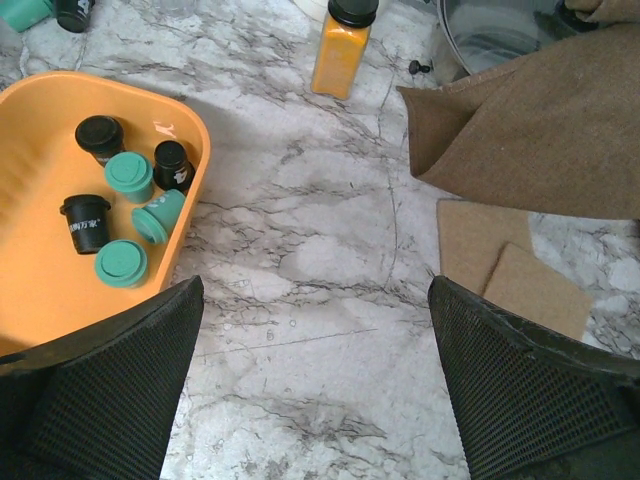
**Which one's closer to my fingers, the glossy orange basket at pixel x=54, y=295 or the brown cloth at pixel x=536, y=134?**
The closer one is the glossy orange basket.

**I'm aiming for the black cap at pixel x=356, y=14: left or right from here?**
Right, I think.

**if the hand moves 20 cm straight ahead, does it still fall short of the black cap at pixel x=356, y=14**
Yep

